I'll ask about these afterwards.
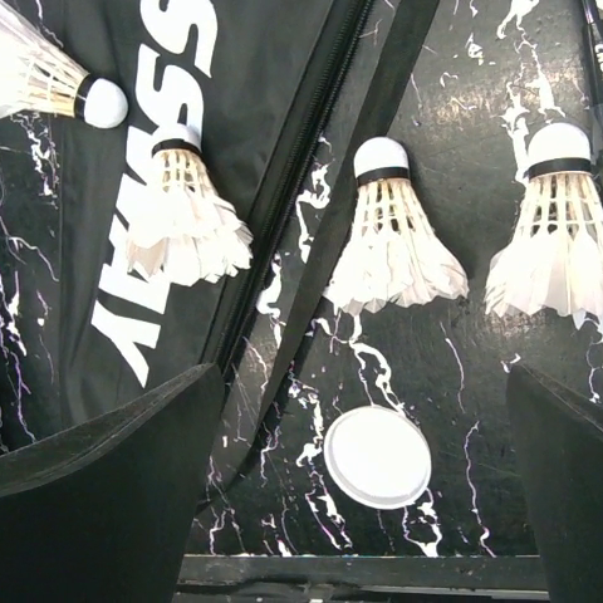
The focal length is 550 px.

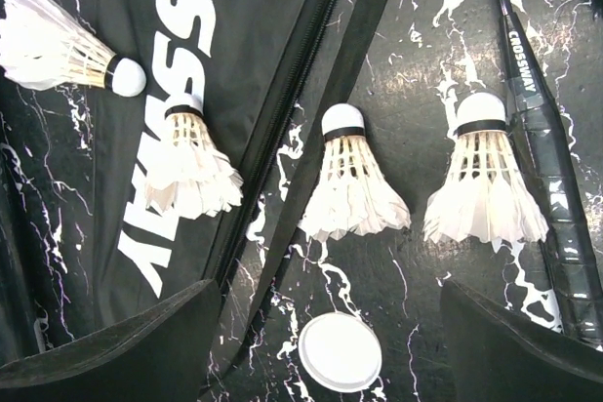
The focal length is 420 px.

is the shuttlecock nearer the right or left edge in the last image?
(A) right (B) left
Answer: B
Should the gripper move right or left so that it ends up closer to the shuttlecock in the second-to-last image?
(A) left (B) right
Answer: A
